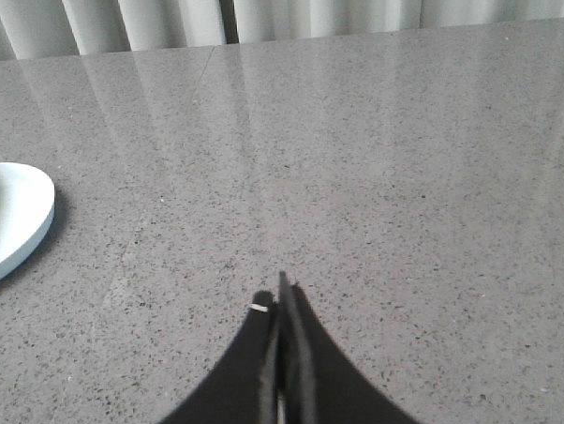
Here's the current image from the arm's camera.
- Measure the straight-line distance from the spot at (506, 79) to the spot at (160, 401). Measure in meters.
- I'd say 0.499 m.
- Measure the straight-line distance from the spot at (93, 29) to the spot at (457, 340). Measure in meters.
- I'd say 0.706 m.
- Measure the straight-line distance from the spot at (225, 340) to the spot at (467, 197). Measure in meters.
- I'd say 0.222 m.
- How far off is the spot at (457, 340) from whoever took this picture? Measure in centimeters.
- 27.3 cm.
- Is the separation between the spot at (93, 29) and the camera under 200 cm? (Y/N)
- Y
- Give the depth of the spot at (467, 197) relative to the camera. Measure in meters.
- 0.374 m from the camera.
